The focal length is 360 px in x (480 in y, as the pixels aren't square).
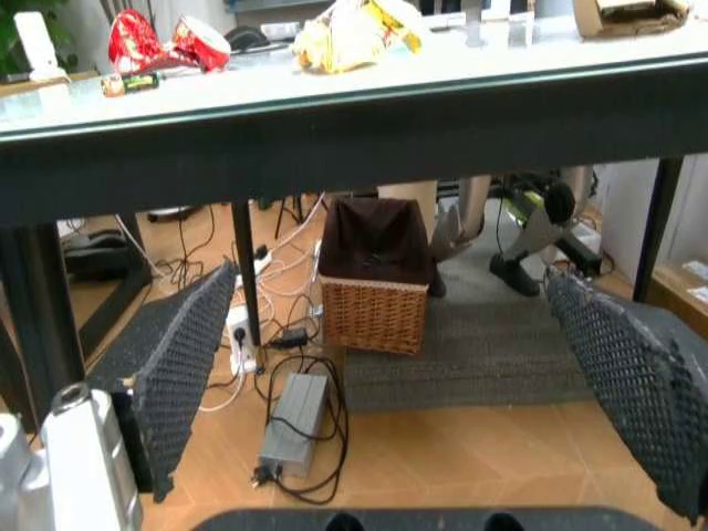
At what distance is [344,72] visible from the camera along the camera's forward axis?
0.250 metres

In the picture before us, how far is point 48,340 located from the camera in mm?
331

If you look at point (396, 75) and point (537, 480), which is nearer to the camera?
point (396, 75)

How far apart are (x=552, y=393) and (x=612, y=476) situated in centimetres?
21.0

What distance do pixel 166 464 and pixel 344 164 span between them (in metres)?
0.154

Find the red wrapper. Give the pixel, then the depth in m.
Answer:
(135, 42), 0.379 m

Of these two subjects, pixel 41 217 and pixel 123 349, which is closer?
pixel 123 349

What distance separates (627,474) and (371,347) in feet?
2.265

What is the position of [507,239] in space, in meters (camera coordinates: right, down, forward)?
(0.687, -0.079, 1.567)

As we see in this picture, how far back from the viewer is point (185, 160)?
0.206 meters

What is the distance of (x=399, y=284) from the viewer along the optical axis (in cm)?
99.1

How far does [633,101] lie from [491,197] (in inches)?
72.43

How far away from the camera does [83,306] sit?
65.78 inches

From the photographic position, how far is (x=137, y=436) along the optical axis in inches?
2.78

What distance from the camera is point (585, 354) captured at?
10.4cm

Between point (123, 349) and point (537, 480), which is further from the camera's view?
point (537, 480)

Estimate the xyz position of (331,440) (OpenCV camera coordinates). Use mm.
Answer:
(-57, 380, 1016)

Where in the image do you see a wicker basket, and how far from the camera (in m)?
(376, 288), 0.998 m

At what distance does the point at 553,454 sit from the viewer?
0.932m
